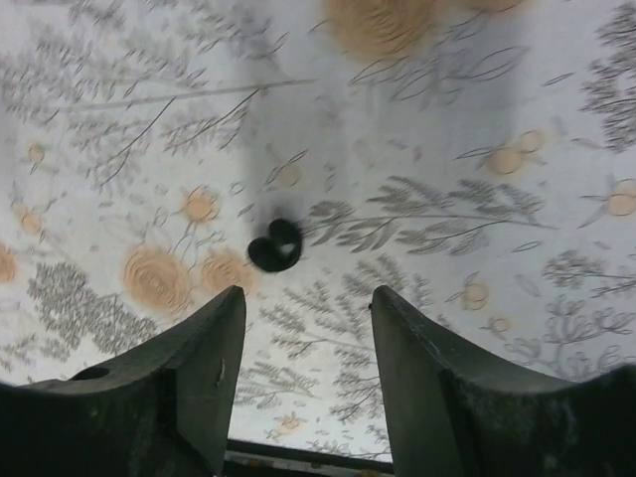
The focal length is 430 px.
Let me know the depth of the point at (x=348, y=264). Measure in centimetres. roughly 20.2 cm
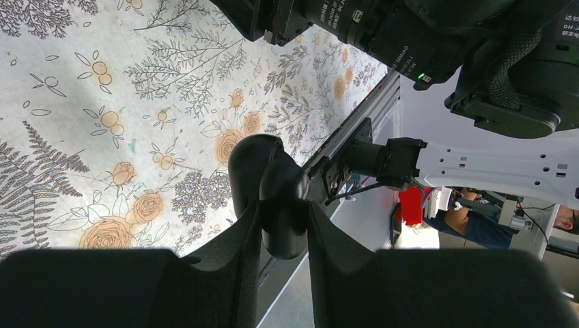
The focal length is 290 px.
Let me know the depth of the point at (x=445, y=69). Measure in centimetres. roughly 18.2 cm
